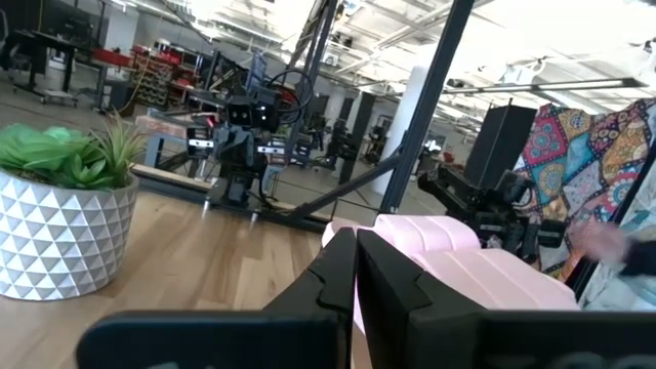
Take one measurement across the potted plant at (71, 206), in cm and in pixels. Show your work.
Actual span ~ 18.3 cm
Opposite edges: (71, 129), (71, 296)
Span in the image = 296 - 129 = 167 px
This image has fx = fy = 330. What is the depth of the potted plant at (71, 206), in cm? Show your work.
Depth = focal length * actual span / span in the image = 330 * 18.3 / 167 = 36.2 cm
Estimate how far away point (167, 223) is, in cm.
59.0
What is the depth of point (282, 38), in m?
5.050
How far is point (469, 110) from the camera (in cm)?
505.5
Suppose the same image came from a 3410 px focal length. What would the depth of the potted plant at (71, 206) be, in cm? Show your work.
Depth = focal length * actual span / span in the image = 3410 * 18.3 / 167 = 373.7 cm
